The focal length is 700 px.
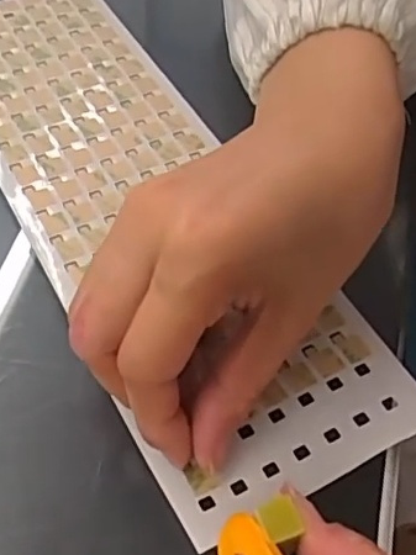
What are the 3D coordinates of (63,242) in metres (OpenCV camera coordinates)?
(-0.057, -0.014, 0.273)

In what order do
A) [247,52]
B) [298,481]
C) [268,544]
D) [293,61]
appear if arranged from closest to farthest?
[268,544] → [298,481] → [293,61] → [247,52]

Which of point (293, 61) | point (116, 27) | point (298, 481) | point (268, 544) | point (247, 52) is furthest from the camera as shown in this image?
point (116, 27)

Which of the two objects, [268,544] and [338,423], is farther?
[338,423]

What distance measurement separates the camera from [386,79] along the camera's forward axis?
23.6 centimetres

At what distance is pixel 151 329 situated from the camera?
0.629 feet

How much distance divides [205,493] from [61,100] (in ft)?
0.623

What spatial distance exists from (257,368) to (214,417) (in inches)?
0.78

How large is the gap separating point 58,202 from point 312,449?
0.138m

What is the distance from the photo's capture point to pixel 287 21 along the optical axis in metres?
0.263

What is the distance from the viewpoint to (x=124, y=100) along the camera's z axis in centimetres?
32.1

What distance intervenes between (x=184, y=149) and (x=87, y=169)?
0.044 m

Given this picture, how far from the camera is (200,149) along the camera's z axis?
12.08 inches

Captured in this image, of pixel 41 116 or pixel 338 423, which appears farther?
pixel 41 116

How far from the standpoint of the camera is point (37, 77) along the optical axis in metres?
0.327

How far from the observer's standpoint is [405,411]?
0.243 meters

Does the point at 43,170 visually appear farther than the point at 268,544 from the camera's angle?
Yes

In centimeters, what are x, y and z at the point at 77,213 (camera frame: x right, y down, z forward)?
(-5.3, -2.6, 28.1)

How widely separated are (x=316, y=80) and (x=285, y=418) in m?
0.116

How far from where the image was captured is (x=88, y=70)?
0.330 meters

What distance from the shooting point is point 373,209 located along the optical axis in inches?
8.49

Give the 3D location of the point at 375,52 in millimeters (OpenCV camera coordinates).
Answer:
(58, -79, 248)

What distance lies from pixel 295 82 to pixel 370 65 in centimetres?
2.6
